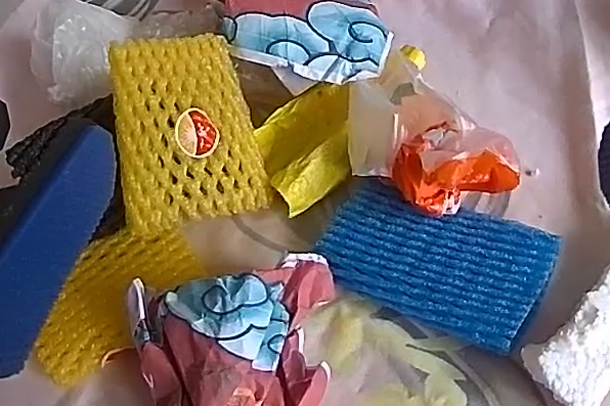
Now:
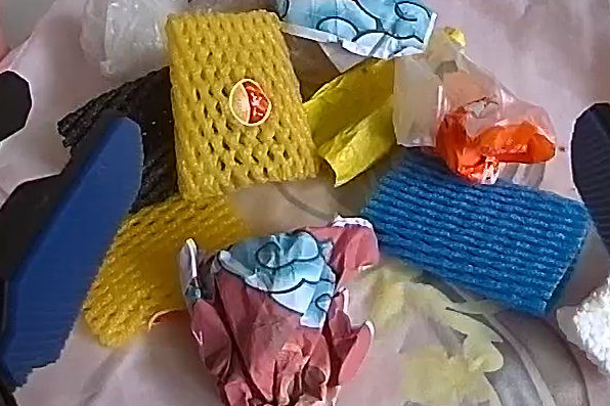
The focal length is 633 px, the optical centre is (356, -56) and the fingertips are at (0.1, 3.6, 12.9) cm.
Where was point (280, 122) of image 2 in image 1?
[230, 152]
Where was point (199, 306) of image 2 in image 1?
[147, 349]
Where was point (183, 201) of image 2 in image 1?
[133, 236]
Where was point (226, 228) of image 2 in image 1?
[178, 263]
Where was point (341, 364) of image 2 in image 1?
out of view
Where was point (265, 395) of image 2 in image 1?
out of view
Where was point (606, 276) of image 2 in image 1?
[574, 312]
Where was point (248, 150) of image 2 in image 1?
[196, 183]
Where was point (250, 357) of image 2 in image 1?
[200, 404]
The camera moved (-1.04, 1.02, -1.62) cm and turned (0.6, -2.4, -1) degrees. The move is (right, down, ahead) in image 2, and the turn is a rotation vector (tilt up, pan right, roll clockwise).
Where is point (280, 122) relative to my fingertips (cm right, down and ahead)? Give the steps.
Match in image 1: (230, 152)
Lens distortion: too large to triangulate
Depth: about 25.7 cm
Right of the camera: about -3.2 cm
Down from the camera: about 7.5 cm
From the fingertips = (right, down, depth) - fingertips = (-3.2, 7.5, 25.7) - (0.1, 3.6, 12.9) = (-3.3, 3.9, 12.8) cm
If I closed now, would that point be between the fingertips? no
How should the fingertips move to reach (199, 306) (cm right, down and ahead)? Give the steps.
Match in image 1: (147, 349)
Lens distortion: too large to triangulate
Depth: about 18.6 cm
Right of the camera: about -5.4 cm
Down from the camera: about 12.4 cm
From the fingertips = (right, down, depth) - fingertips = (-5.4, 12.4, 18.6) - (0.1, 3.6, 12.9) = (-5.5, 8.8, 5.7) cm
If I closed now, would that point be between the fingertips? no
